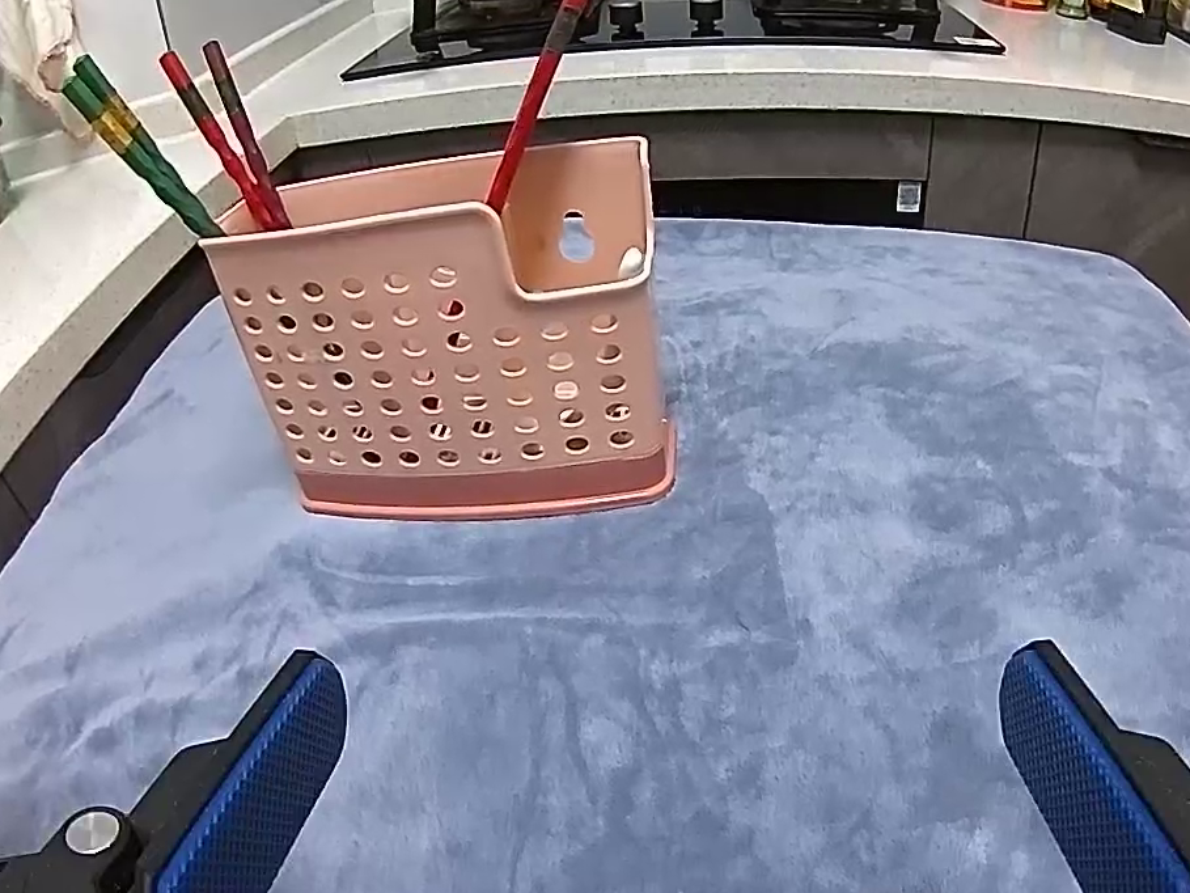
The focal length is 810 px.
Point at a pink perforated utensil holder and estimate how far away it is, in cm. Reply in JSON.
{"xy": [441, 352], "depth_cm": 30.8}
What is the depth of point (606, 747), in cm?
26.4
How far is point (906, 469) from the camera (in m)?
0.35
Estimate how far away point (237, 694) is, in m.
0.28
